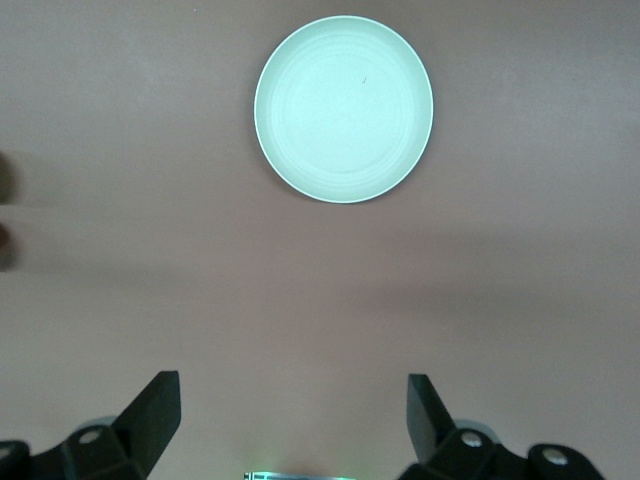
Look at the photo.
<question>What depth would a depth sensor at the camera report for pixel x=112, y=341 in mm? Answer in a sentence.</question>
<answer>Pixel x=112, y=341 sits about 595 mm away.</answer>
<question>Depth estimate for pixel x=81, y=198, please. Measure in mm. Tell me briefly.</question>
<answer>About 537 mm.</answer>
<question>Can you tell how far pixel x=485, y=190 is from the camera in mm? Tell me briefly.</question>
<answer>About 532 mm from the camera.</answer>
